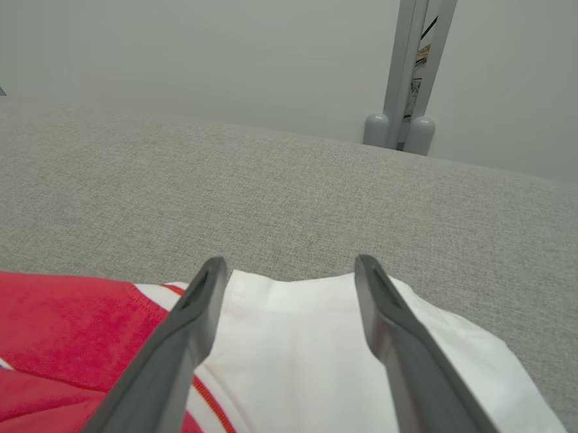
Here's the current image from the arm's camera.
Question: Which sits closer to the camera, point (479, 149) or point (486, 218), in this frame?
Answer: Point (486, 218)

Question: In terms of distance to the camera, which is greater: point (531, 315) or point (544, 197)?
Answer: Point (544, 197)

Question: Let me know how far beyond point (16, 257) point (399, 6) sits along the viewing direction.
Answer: About 19.5 centimeters

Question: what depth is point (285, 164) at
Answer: About 27.6 centimeters

